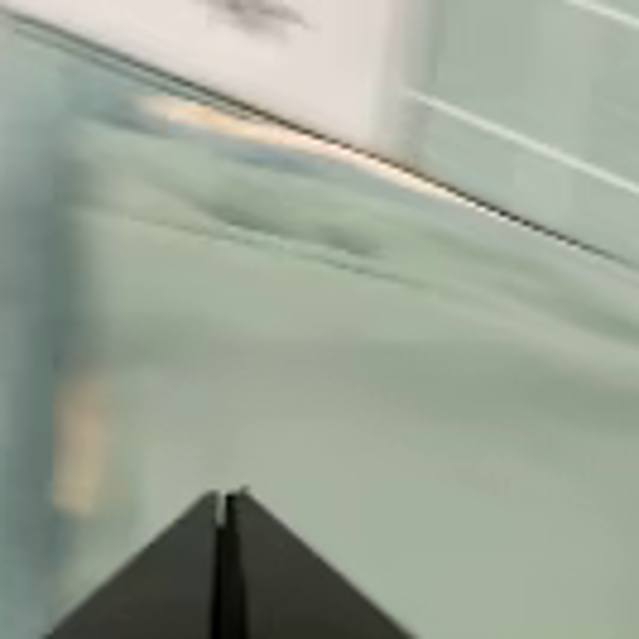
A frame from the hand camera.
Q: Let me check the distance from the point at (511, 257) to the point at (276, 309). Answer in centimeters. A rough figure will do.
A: That's roughly 9 centimeters.
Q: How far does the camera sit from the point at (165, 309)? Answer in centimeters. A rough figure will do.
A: Approximately 45 centimeters.
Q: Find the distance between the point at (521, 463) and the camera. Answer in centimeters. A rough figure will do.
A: Close to 43 centimeters.
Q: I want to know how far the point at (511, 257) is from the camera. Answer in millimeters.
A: Maybe 433 millimeters.
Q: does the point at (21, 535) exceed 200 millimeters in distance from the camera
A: yes
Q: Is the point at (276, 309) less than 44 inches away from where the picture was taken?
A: yes
